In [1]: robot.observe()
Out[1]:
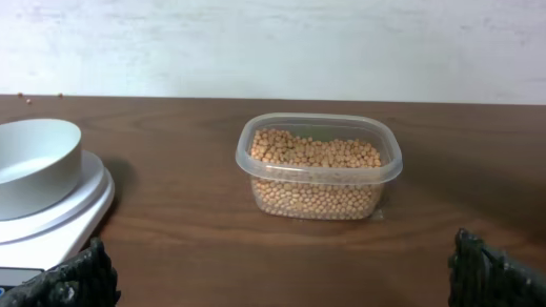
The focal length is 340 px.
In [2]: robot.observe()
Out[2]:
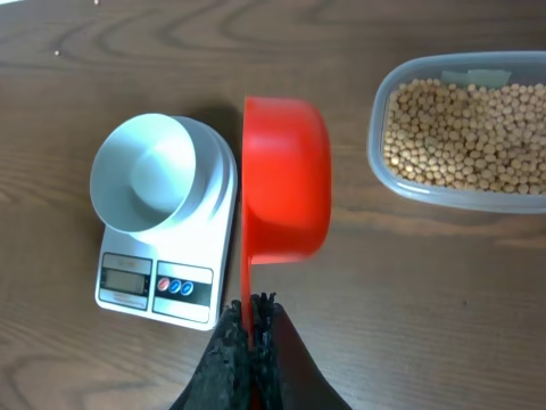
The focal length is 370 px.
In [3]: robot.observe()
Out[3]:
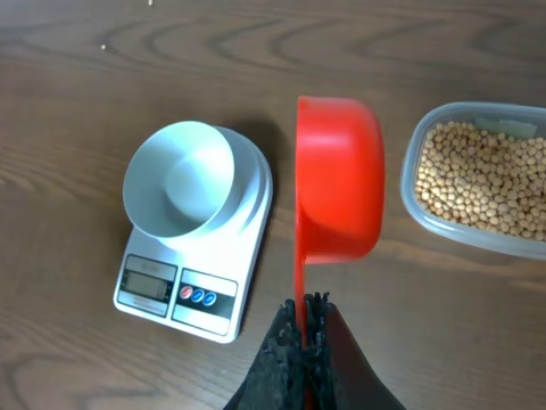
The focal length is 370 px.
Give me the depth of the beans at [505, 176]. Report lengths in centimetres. Roughly 29.4 cm
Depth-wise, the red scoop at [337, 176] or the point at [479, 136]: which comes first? The red scoop at [337, 176]
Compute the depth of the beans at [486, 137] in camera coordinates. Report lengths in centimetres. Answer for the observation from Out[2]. Roughly 29.9 cm
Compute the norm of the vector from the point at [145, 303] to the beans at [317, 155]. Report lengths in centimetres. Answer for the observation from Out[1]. Roughly 20.8 cm
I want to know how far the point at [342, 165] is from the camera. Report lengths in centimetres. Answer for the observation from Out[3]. Roughly 9.4 cm
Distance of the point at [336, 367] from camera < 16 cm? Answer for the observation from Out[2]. No
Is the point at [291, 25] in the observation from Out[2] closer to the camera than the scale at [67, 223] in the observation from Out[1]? No
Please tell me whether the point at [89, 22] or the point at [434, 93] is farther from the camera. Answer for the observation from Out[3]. The point at [89, 22]
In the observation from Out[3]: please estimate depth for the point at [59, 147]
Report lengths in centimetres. Roughly 54.1 cm
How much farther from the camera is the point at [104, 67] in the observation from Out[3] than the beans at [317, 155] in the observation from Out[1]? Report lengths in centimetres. 20.4 cm
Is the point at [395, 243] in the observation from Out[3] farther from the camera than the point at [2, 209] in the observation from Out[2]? No
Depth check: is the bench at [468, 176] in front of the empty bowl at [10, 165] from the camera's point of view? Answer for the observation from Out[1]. No
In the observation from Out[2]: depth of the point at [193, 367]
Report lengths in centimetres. Roughly 37.4 cm
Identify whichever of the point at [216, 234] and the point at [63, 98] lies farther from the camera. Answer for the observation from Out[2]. The point at [63, 98]
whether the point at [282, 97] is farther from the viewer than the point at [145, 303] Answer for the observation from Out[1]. Yes
